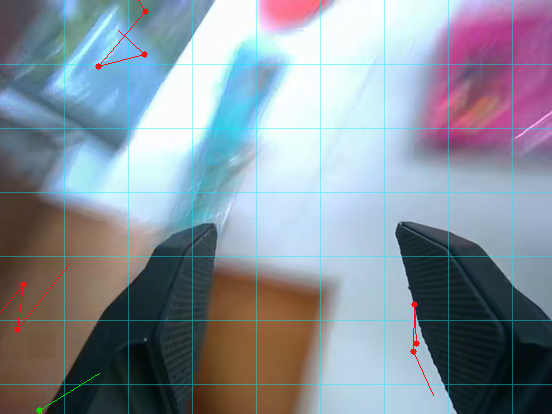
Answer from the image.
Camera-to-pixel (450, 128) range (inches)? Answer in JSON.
{"answer_in": 12.3}

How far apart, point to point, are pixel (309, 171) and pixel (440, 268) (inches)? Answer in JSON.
{"answer_in": 11.9}

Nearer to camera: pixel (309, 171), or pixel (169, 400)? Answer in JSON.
{"answer": "pixel (169, 400)"}

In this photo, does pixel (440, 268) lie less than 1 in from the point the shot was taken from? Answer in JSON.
{"answer": false}

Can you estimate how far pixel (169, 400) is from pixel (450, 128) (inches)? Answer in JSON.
{"answer_in": 12.9}

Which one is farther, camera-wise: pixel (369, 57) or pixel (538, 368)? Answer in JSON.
{"answer": "pixel (369, 57)"}

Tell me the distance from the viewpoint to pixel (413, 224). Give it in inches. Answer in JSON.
{"answer_in": 3.9}

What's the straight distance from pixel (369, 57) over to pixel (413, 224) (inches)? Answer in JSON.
{"answer_in": 14.4}

